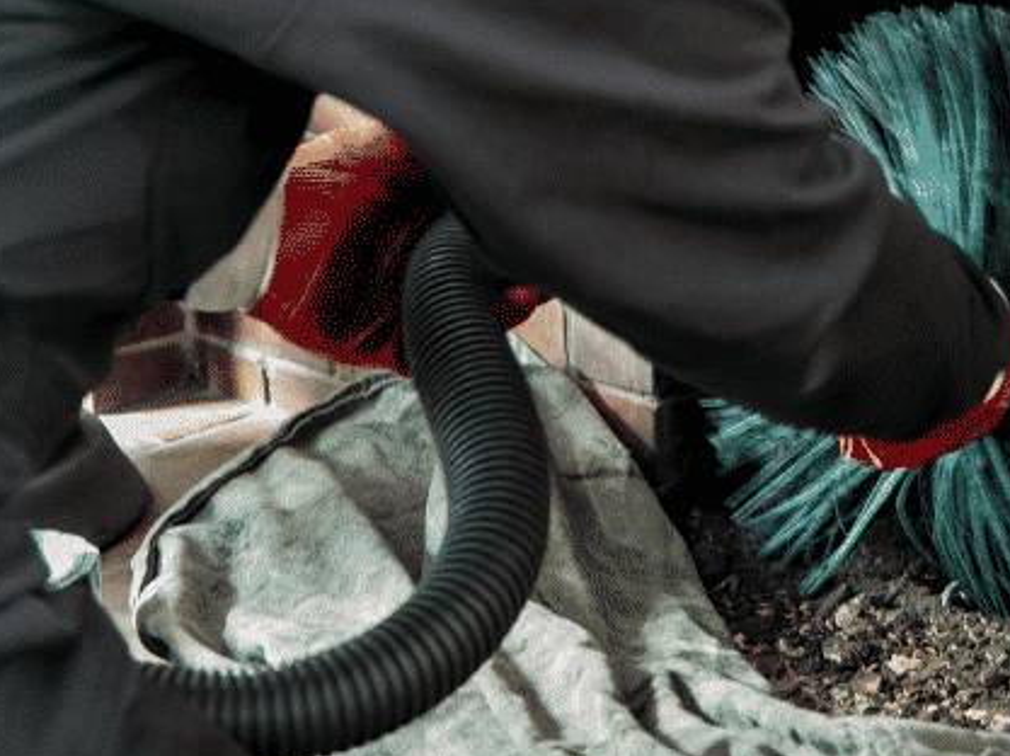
Camera-to-spot at (x=146, y=413) range?
=> That's 261 centimetres.
depth of the red glove at (x=354, y=248)
=> Roughly 183 centimetres.
Can you tell how far the black corrugated hose at (x=463, y=560) is from the camera?
=> Depth: 151 centimetres.
If I'm looking through this camera, how far away is the spot at (x=311, y=304)?
=> It's roughly 182 centimetres from the lens.
